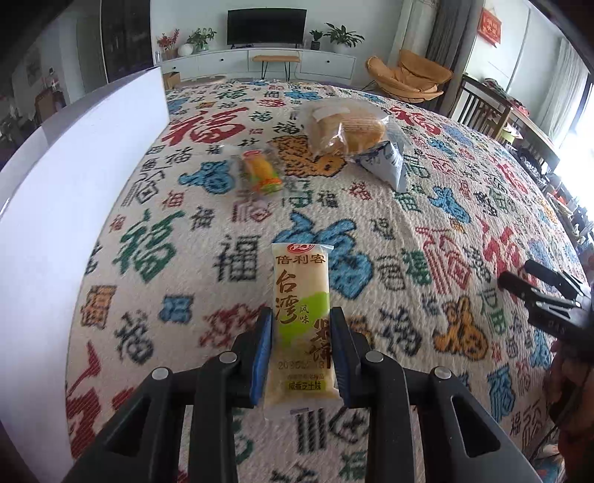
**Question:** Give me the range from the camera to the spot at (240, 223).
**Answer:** about 173mm

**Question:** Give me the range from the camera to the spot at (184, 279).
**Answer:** about 142mm

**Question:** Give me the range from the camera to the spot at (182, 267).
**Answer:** about 146mm

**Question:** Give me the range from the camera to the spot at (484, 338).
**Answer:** about 133mm

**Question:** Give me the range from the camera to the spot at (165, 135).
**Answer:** about 248mm

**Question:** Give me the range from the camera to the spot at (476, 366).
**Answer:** about 121mm

